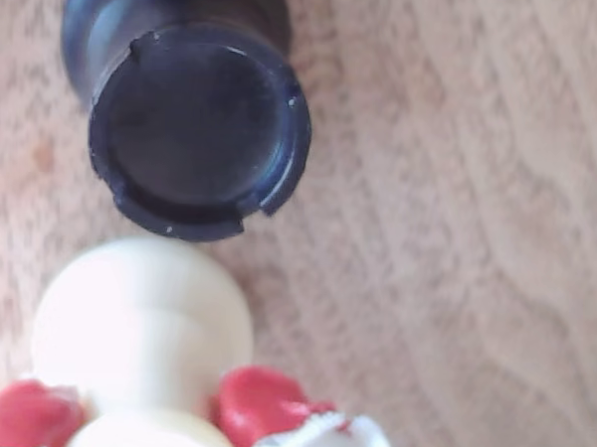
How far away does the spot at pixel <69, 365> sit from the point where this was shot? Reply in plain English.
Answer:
11.1 cm, roughly.
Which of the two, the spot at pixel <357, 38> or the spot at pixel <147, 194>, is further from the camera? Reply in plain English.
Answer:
The spot at pixel <357, 38> sits farther back.
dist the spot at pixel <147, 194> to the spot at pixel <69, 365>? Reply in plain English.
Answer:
Roughly 3.1 cm in a straight line.
